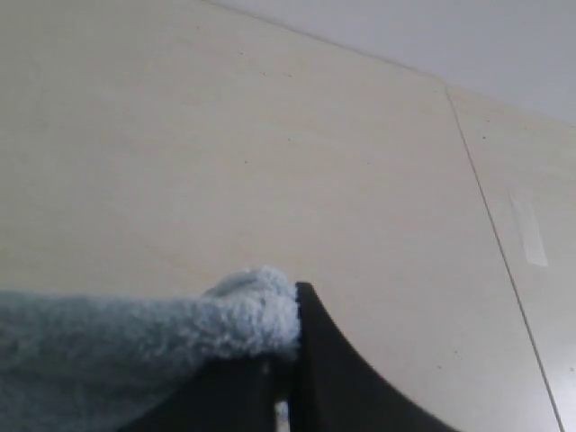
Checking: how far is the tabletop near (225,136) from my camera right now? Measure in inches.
Looks like 12.6 in.
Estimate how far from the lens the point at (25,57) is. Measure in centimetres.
It's about 28.4 cm away.
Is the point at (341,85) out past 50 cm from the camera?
Nope.
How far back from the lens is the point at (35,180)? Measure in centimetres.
The camera is 24.8 cm from the point at (35,180).
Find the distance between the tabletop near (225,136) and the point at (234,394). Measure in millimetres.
I get 267 mm.
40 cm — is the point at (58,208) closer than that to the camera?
Yep.
